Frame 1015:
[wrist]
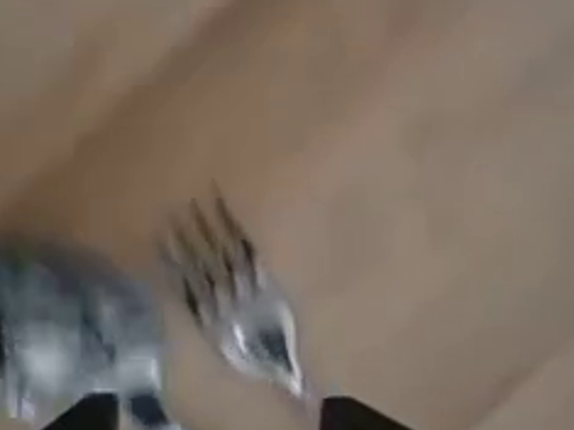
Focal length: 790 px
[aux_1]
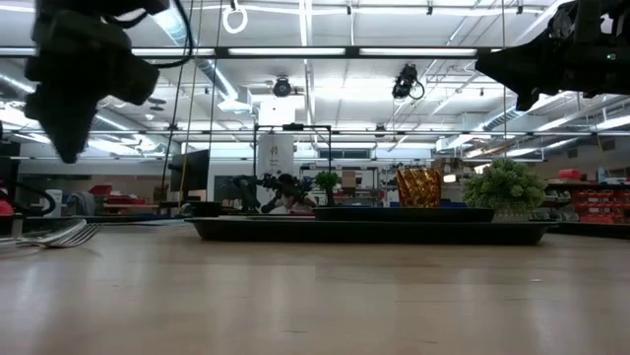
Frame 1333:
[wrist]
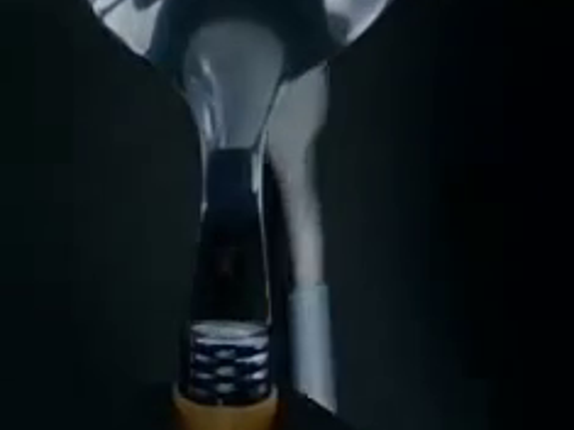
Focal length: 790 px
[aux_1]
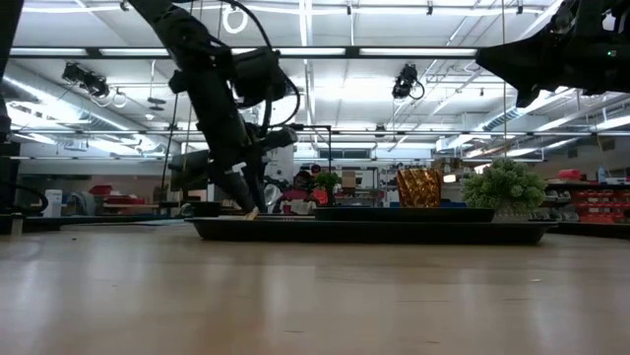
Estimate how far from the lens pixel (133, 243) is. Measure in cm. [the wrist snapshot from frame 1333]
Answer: 12.3
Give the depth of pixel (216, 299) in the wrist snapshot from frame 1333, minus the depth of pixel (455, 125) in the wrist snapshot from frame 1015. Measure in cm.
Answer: -11.5
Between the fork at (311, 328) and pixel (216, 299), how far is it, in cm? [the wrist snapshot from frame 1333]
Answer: 5.0
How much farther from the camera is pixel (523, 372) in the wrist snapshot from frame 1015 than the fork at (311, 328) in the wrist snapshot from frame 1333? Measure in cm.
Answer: 9.5
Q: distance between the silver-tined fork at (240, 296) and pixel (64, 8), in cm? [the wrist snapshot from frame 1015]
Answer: 7.9
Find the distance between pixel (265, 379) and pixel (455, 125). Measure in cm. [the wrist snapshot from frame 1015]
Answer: 8.0
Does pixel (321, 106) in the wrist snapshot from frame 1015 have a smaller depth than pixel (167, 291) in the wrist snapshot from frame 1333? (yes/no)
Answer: no
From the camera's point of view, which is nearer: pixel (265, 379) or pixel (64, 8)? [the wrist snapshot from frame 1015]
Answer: pixel (64, 8)
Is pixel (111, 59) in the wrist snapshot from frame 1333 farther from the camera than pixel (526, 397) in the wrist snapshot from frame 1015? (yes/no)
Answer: no
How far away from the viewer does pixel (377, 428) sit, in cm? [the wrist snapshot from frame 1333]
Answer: 15.3
